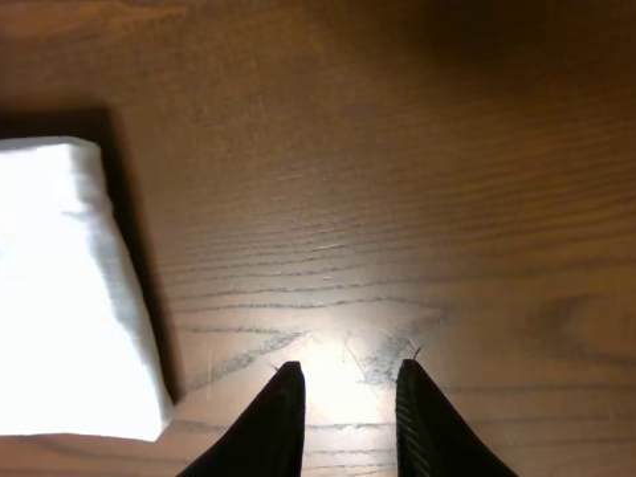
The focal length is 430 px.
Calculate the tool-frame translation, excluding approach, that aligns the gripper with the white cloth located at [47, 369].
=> left 7.4 inches, down 4.4 inches
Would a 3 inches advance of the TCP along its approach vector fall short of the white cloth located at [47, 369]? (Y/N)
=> Y
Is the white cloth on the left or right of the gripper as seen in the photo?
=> left
